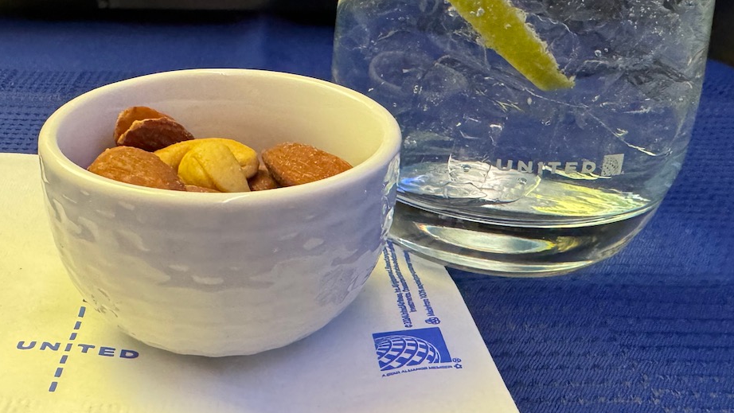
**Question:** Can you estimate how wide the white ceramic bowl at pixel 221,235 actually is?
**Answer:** 2.4 inches.

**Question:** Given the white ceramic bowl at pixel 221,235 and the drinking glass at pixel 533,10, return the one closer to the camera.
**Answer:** The white ceramic bowl.

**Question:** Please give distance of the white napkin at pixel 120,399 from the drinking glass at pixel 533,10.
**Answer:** 4.4 inches.

